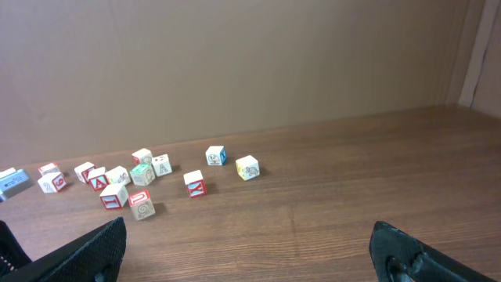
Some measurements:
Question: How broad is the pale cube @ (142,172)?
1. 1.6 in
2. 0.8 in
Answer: 1. 1.6 in

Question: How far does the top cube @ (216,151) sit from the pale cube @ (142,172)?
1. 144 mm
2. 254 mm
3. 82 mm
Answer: 1. 144 mm

